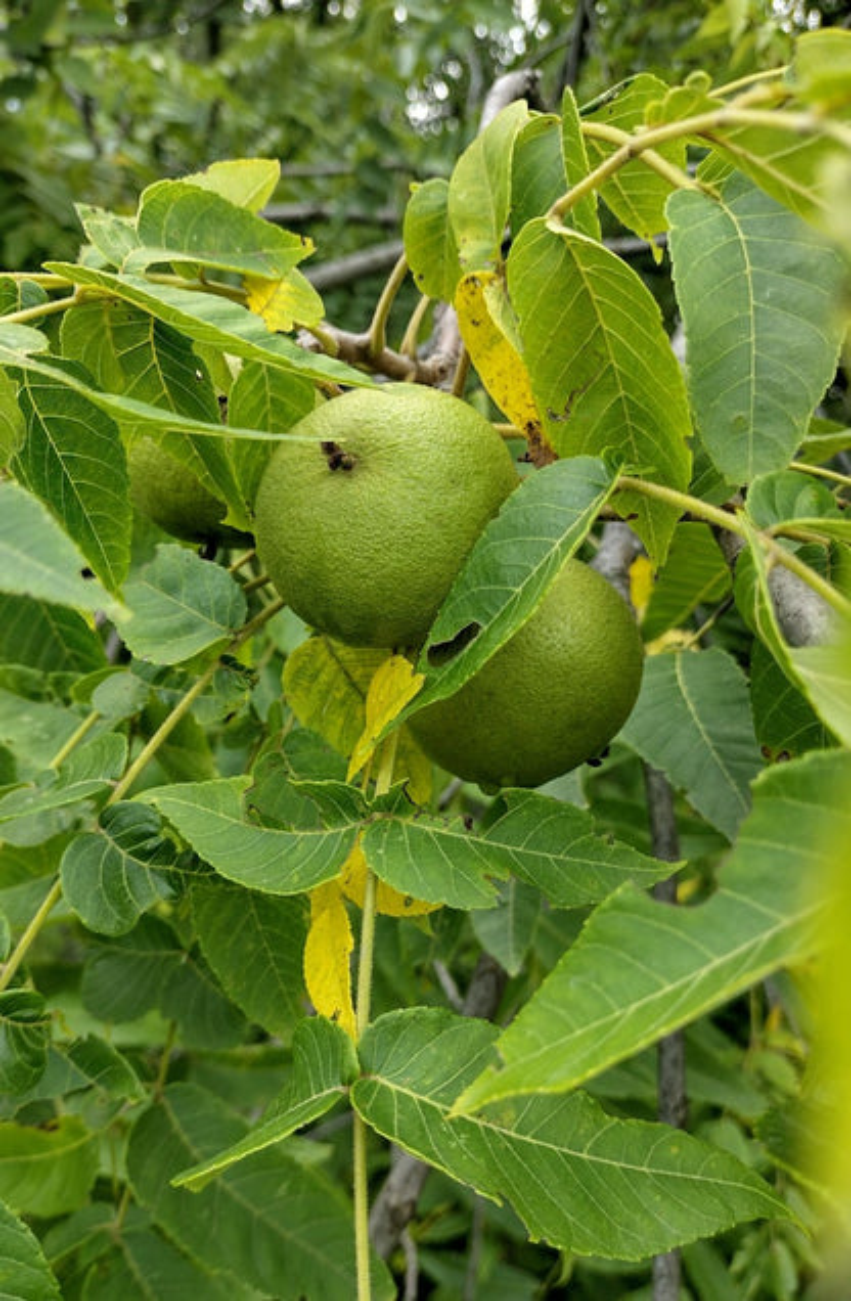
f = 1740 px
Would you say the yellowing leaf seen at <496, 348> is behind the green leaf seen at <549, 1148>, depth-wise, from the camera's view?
Yes
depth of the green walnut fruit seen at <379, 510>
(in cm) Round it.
I'd say 35 cm.
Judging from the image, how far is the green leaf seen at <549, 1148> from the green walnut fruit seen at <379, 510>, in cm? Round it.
About 13 cm, straight-line.
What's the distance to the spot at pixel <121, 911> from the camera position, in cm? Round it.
35 cm from the camera.
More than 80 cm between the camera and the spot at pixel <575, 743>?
No
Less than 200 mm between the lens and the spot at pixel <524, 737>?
No
